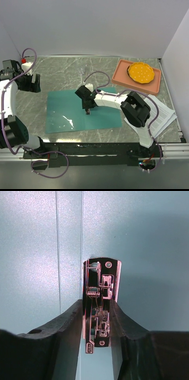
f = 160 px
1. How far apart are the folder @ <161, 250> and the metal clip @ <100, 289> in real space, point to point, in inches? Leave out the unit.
2.4
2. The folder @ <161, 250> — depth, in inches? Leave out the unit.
5.0
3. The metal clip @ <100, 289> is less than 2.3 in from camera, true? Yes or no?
No
